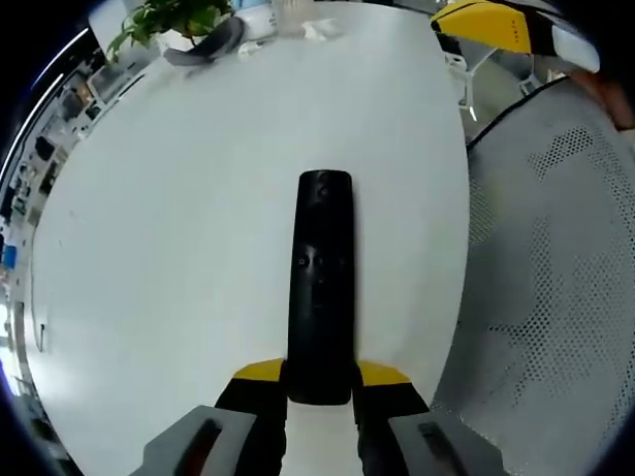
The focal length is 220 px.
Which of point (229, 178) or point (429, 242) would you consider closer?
point (429, 242)

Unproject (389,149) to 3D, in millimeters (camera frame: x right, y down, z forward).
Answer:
(61, -77, 170)

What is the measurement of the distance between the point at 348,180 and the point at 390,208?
0.128ft

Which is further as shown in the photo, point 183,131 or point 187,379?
point 183,131

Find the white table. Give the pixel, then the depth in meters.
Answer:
(169, 224), 0.161 meters

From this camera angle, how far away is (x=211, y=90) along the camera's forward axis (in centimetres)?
24.1

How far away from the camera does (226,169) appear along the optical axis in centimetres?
17.5

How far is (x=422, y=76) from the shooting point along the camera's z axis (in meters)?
0.224

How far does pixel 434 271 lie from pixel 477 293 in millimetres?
47

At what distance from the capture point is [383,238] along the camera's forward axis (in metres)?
0.142

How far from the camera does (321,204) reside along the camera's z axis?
0.127 meters

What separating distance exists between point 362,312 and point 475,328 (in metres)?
0.092

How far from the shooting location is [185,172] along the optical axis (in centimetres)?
18.0

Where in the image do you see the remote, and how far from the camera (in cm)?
(323, 285), 11.3 cm

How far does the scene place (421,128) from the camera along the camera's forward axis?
180 mm

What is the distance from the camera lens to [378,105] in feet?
0.636

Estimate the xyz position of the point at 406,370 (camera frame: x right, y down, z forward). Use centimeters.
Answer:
(5.5, 8.2, 11.0)

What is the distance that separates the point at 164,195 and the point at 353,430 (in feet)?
0.821

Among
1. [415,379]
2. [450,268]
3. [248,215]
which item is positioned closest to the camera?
[415,379]
